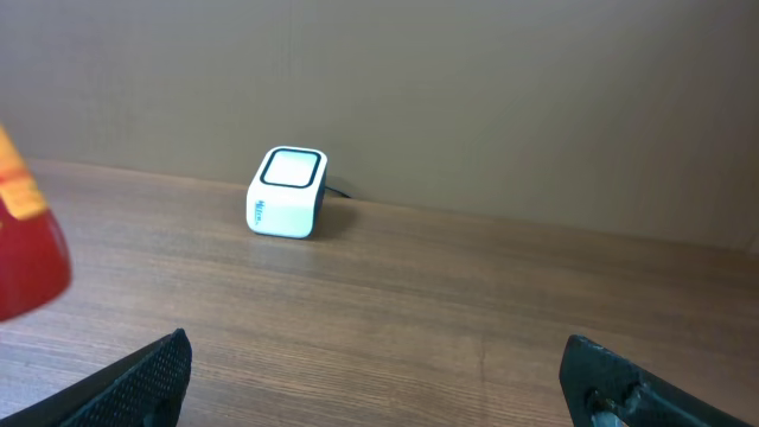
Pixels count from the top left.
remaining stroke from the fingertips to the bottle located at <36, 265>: 102 mm
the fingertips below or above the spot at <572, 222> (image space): below
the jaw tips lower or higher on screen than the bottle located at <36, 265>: lower
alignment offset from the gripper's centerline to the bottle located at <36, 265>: 184 mm to the left, 40 mm down
